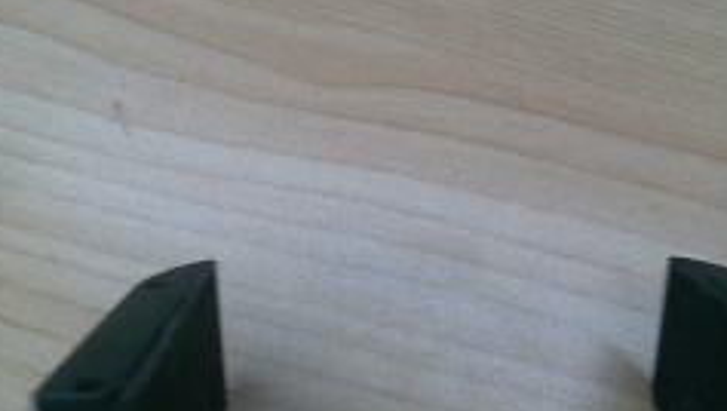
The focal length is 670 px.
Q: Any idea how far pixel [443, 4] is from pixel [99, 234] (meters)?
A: approx 0.089 meters
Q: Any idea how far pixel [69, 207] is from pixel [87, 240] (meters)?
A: approx 0.009 meters
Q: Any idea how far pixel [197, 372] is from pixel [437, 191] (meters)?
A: approx 0.061 meters
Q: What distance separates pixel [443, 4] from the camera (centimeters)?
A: 15.3 centimeters.
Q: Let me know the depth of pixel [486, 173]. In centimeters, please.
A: That's 12.7 centimeters.
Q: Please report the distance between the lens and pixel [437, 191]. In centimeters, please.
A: Close to 12.4 centimeters.
